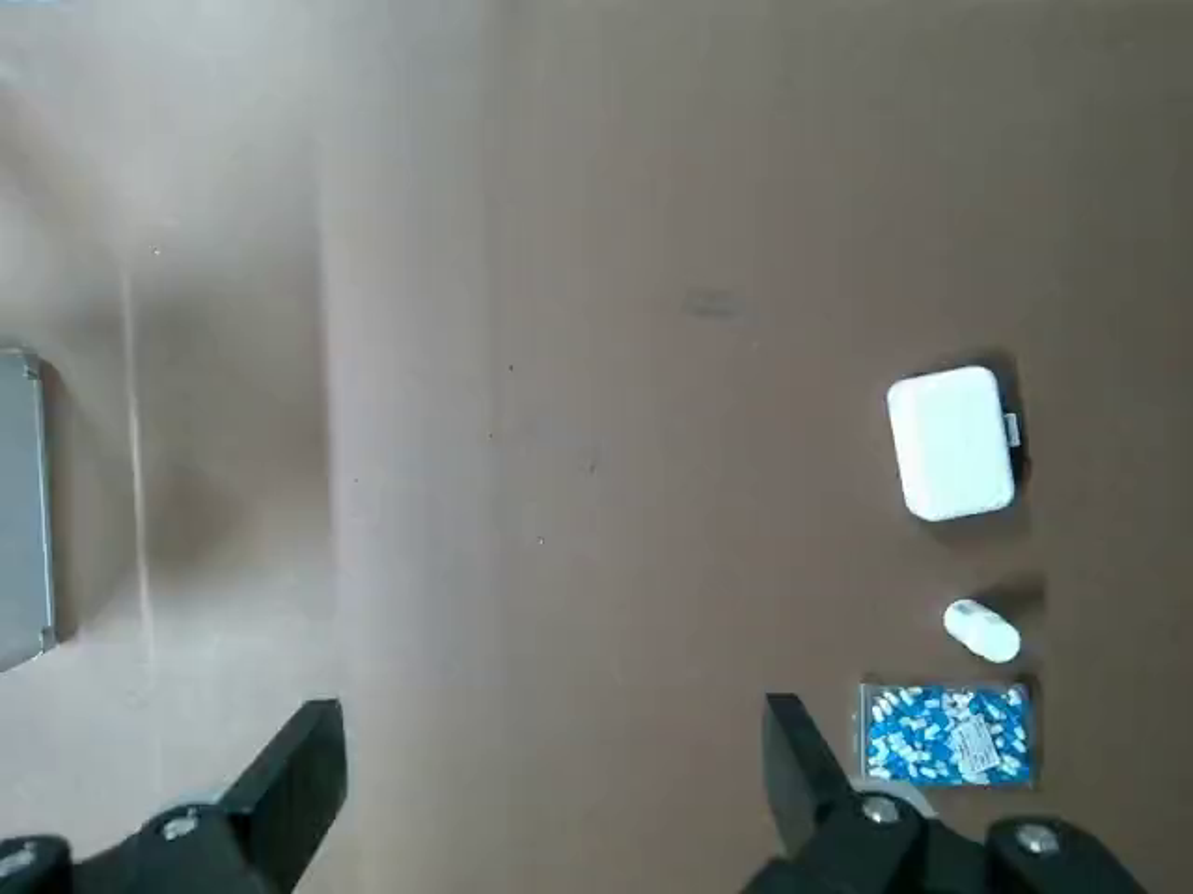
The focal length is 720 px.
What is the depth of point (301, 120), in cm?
56.3
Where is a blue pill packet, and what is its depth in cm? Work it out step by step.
Pixel: (925, 734)
Opposite edges: (862, 735), (1031, 735)
Size in pixels = 1031 - 862 = 169 px
Actual size ≈ 13.3 cm
Depth = focal length · actual size / size in pixels = 720 · 13.3 / 169 = 56.7 cm
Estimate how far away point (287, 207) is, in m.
0.568
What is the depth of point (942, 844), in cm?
9.5
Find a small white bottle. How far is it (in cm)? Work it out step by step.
Pixel: (972, 623)
Opposite edges: (950, 607), (1014, 654)
Size in pixels = √((1014 - 950)² + (654 - 607)²) = 79 px
Actual size ≈ 5.9 cm
Depth = focal length · actual size / size in pixels = 720 · 5.9 / 79 = 53.8 cm
